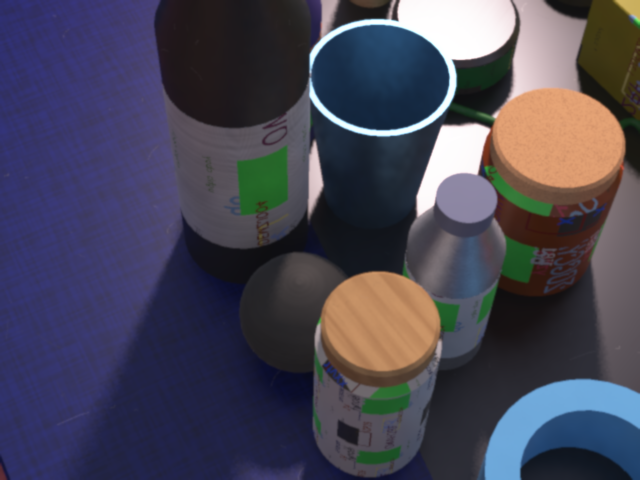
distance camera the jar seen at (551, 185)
about 62.7 cm
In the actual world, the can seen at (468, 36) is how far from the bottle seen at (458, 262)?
about 23.1 cm
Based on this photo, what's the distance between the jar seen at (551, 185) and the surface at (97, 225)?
about 28.2 cm
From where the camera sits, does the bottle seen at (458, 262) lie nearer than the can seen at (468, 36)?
yes
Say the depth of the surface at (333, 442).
about 62.8 cm
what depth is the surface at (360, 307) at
about 57.0 cm
